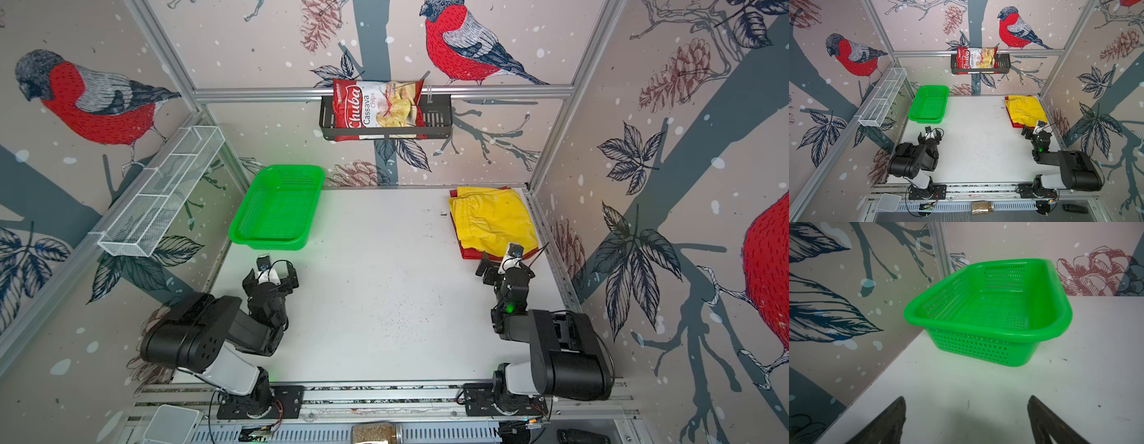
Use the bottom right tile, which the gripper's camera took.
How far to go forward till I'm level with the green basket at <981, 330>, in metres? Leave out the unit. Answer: 0.073
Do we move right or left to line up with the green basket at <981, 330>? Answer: right
